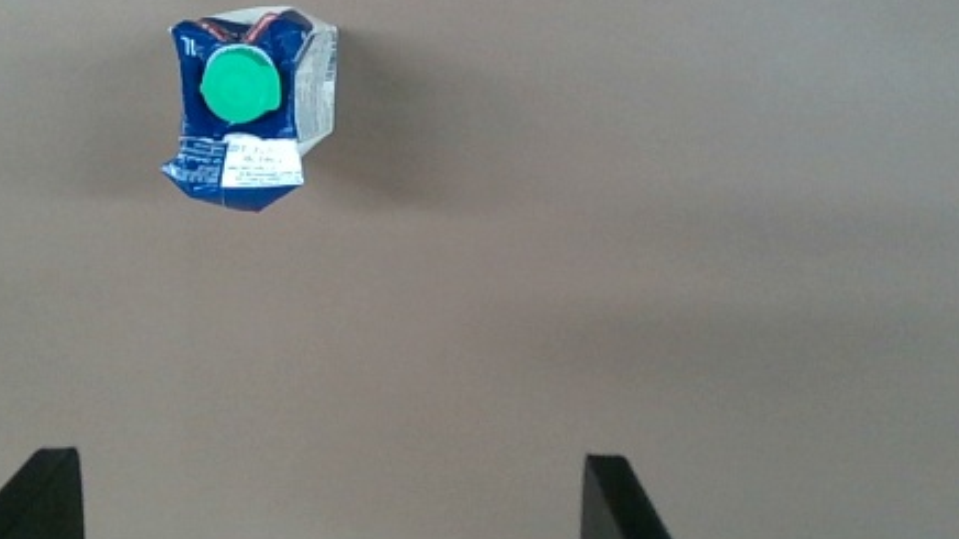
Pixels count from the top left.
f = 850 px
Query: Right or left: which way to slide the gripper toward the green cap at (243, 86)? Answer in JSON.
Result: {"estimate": "left"}
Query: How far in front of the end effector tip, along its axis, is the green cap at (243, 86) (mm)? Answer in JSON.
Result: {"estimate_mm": 212}
